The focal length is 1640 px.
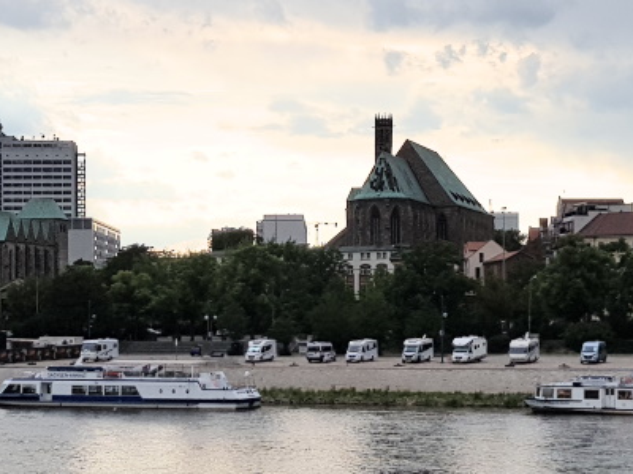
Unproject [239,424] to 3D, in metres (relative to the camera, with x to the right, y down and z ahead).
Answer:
(-3.62, 8.83, 77.09)

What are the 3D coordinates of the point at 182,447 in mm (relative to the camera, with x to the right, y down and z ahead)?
(-5540, 8750, 67757)

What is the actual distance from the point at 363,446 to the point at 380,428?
6768mm

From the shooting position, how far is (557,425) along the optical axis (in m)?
74.8

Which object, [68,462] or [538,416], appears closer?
[68,462]

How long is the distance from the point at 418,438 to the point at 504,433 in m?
4.37

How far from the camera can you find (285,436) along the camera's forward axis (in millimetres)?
70552

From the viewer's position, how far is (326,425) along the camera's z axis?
247 feet

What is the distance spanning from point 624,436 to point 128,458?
21390 mm

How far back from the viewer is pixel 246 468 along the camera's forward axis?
2381 inches

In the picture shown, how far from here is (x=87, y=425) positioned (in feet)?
255

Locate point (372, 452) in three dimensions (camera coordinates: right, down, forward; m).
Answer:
(2.20, 8.46, 64.15)

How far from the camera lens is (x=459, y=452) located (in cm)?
6397

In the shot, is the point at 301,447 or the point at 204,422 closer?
the point at 301,447

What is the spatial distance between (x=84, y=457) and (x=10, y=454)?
3096mm

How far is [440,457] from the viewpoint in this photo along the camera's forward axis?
6237 cm

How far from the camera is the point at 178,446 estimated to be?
6838 centimetres

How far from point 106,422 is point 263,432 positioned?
34.5 feet

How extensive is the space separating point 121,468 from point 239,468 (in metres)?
4.48

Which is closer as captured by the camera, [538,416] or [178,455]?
[178,455]

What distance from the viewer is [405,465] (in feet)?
198
